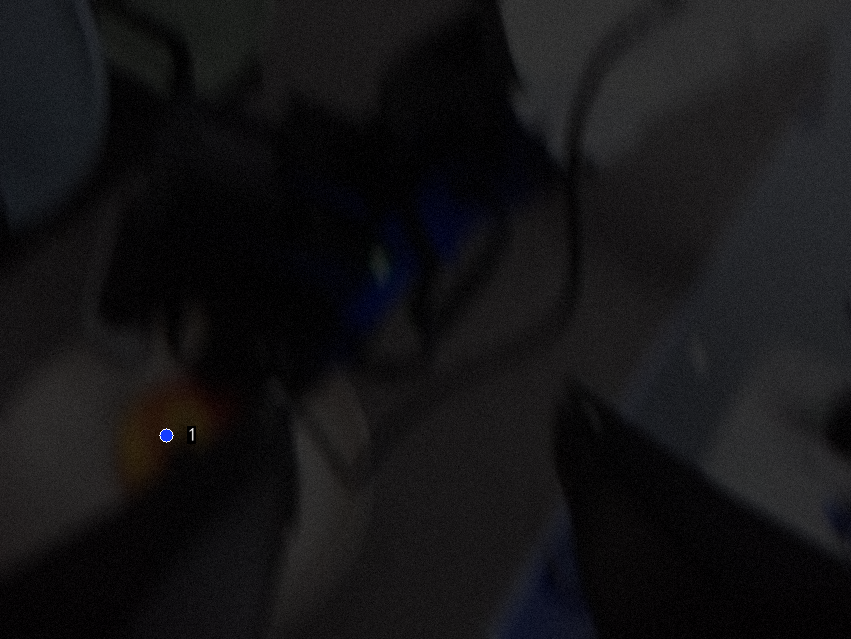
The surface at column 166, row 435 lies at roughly 48.7 cm from the camera.
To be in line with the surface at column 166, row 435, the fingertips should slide 13.8 cm left.
